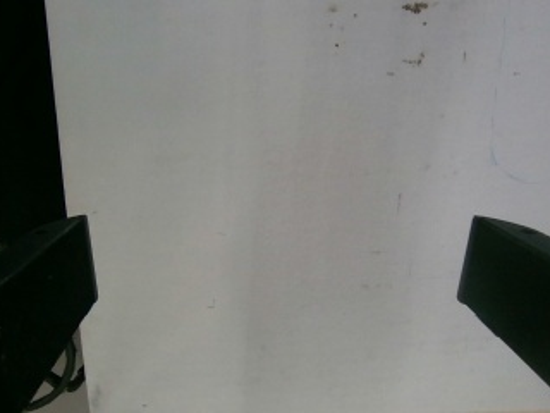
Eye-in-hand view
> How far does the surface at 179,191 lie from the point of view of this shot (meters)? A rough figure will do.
About 0.25 m.
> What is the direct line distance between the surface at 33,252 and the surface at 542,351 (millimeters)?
Somewhere around 106 mm.
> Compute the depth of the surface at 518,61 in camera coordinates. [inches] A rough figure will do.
About 10 in.
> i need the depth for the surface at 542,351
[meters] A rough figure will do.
The surface at 542,351 sits about 0.08 m away.
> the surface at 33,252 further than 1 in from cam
Yes.
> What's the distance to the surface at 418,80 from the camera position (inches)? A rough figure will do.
It's 10 in away.
